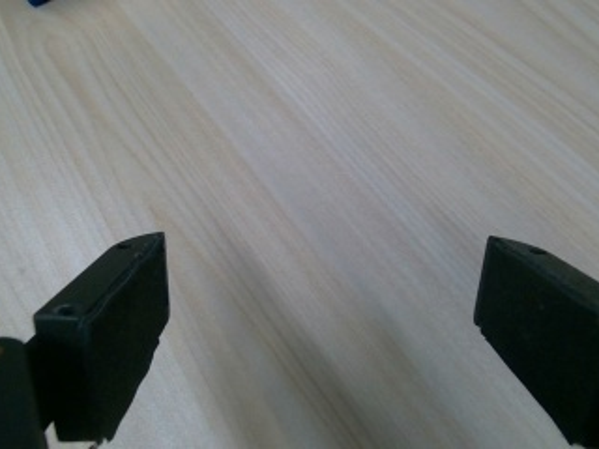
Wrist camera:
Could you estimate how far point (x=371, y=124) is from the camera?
About 0.166 metres
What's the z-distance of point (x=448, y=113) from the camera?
About 0.168 metres
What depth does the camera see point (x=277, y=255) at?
About 0.147 metres
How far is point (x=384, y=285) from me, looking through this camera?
About 0.145 metres
